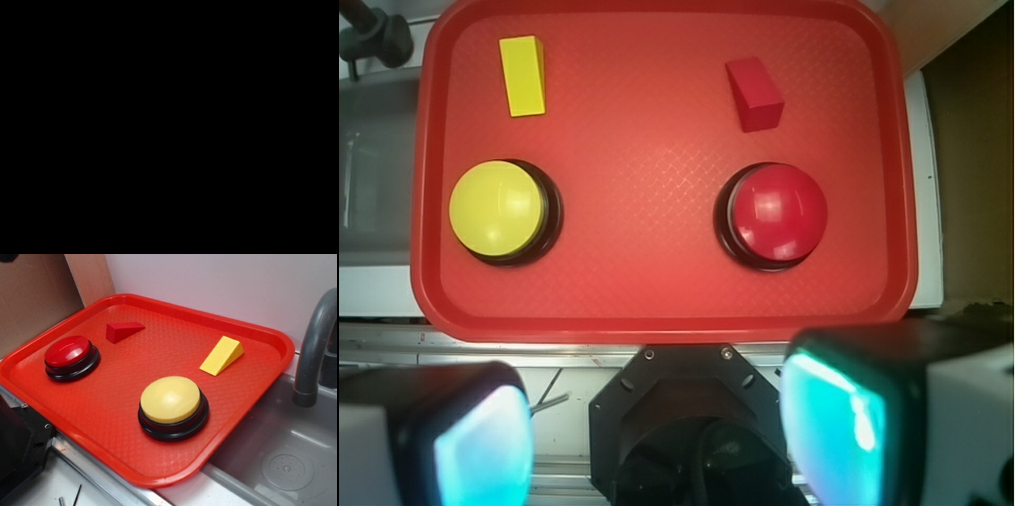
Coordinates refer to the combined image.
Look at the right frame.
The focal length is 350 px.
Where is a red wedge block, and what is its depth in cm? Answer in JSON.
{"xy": [756, 94], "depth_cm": 29.0}
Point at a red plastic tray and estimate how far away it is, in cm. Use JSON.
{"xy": [657, 317], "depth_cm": 29.7}
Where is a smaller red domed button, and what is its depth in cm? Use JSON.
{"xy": [780, 210], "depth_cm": 26.7}
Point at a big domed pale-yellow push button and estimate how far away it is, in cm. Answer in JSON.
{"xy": [499, 208], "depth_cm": 26.1}
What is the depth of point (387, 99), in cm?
31.9
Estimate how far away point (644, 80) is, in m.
0.307
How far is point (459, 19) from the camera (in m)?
0.296
